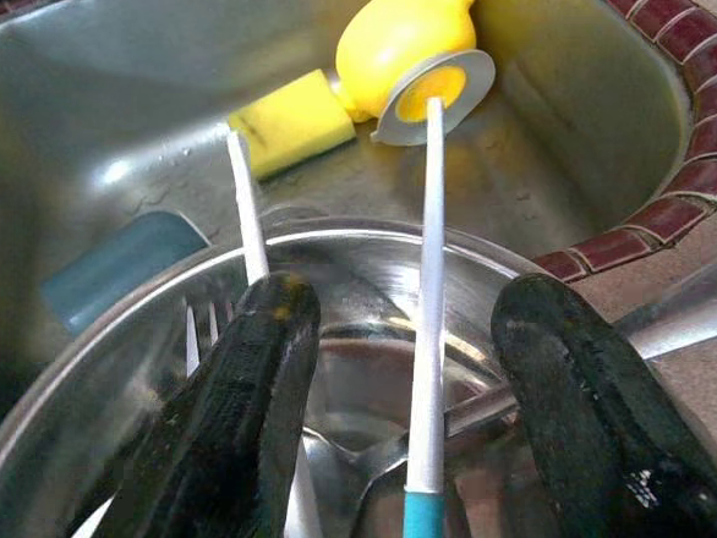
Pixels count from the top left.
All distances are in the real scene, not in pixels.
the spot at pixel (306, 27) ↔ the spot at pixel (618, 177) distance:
26.5 centimeters
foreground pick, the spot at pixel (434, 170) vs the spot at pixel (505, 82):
The spot at pixel (434, 170)
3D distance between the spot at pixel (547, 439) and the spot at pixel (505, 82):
32.7 centimeters
